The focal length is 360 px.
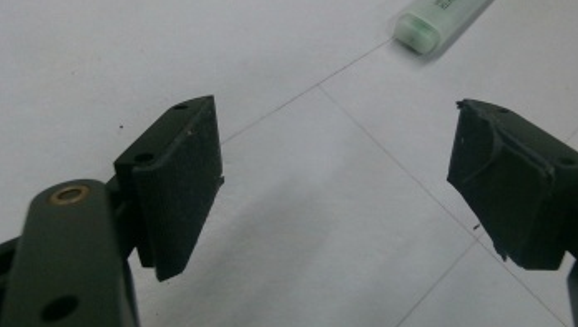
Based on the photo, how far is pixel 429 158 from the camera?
0.15 metres

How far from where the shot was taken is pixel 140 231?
0.08 m

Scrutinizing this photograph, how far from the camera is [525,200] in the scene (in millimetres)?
75

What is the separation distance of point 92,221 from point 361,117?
0.379ft

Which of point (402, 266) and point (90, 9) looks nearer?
point (402, 266)

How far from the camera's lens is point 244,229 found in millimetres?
132

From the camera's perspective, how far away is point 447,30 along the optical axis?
0.17 m

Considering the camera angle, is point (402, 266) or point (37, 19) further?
point (37, 19)

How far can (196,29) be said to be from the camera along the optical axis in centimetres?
17.8

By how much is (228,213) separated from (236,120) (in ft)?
0.14

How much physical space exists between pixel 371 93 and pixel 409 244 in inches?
2.76

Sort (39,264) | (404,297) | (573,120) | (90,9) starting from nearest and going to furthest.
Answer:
(39,264)
(404,297)
(573,120)
(90,9)

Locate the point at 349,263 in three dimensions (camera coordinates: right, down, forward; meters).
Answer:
(0.022, 0.035, 0.127)

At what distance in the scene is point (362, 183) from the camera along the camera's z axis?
14.2cm

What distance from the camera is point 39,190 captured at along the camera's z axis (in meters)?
0.14

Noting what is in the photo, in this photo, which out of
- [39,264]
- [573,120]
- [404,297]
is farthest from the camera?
[573,120]

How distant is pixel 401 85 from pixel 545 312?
106mm

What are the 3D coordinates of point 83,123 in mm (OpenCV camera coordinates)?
(-83, -16, 151)

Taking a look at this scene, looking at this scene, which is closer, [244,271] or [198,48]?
[244,271]

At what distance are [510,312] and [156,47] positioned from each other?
0.598ft

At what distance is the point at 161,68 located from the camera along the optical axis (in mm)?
166

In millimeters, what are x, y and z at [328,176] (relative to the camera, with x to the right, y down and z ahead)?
(16, 5, 143)

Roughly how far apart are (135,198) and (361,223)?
83mm
